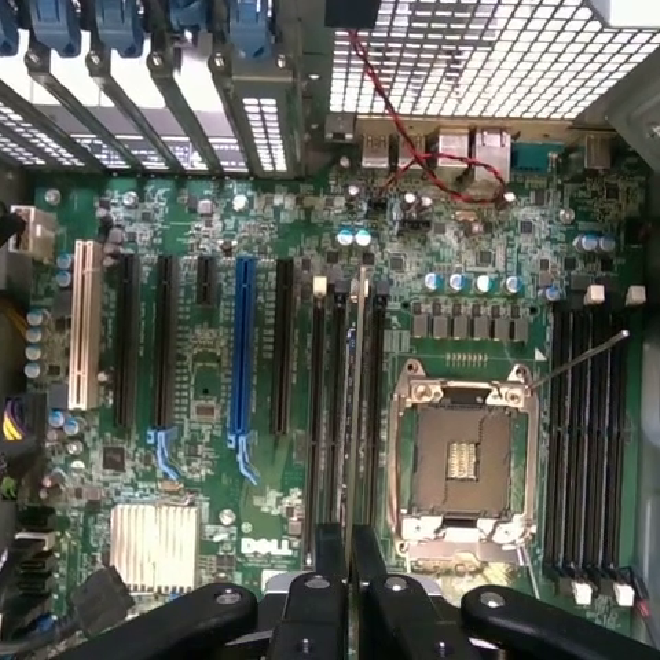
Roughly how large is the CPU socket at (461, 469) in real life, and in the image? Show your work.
Real size: about 8.7 cm
Edges: (459, 553), (464, 381)
Size in the image = sqrt((464 - 459)^2 + (553 - 381)^2) = 172 px
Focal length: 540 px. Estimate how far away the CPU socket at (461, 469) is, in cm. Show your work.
Depth = focal length * real size / size in the image = 540 * 8.7 / 172 = 27.3 cm
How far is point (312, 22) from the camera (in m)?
0.178
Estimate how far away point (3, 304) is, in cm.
26.8
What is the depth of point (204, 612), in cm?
8.7
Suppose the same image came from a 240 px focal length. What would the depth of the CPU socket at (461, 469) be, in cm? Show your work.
Depth = focal length * real size / size in the image = 240 * 8.7 / 172 = 12.1 cm
